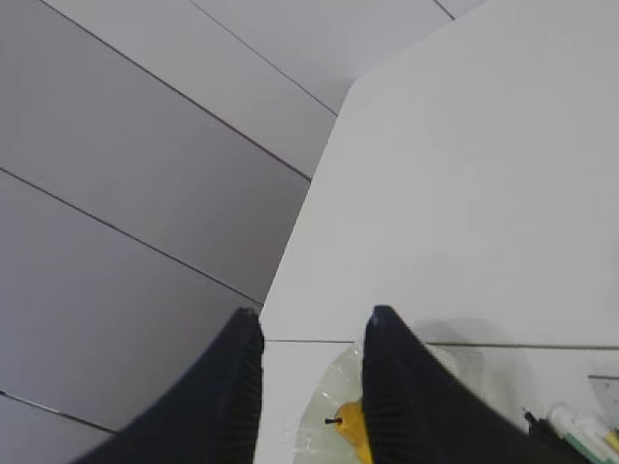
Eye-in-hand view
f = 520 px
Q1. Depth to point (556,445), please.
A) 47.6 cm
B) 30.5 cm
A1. B

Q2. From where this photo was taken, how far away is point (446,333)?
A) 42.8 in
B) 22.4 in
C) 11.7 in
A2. B

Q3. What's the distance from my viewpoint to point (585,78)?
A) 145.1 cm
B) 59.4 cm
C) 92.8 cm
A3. B

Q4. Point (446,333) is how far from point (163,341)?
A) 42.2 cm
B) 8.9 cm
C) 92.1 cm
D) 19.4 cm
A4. C

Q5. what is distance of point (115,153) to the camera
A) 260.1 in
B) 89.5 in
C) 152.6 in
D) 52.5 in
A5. D

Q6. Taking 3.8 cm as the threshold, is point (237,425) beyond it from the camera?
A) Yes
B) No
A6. A

